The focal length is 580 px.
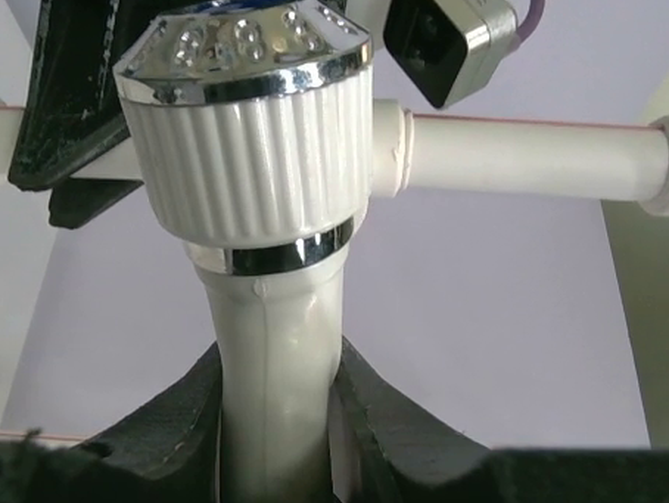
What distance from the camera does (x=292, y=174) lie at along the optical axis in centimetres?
7.9

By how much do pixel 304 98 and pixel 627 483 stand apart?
2.24 inches

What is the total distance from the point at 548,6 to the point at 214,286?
0.818m

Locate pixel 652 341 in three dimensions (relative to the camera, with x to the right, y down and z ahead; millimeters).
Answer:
(851, 243, 1605)

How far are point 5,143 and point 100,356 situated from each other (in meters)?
0.734

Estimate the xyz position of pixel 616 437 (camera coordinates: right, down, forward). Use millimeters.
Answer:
(405, 268, 851)

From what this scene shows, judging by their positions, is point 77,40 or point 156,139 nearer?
point 156,139

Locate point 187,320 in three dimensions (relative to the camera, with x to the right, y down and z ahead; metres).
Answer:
(-0.233, 0.110, 0.898)

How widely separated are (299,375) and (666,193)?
16.7 cm

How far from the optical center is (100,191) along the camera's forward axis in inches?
8.19

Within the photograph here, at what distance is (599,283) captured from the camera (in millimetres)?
970

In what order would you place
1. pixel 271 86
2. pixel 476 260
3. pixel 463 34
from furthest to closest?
pixel 476 260 → pixel 463 34 → pixel 271 86

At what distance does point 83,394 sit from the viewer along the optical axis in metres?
0.832

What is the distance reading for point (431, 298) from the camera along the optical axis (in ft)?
3.074

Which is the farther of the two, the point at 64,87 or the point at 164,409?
the point at 64,87

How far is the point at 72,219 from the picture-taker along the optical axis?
8.20 inches

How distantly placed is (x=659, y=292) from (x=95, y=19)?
1.686 m

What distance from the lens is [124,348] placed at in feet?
2.851

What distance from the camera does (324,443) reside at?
7.3cm

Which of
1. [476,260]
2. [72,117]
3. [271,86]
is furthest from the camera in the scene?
[476,260]

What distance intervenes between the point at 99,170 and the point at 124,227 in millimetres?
822

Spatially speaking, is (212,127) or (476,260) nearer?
(212,127)

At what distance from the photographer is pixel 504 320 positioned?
0.927 m
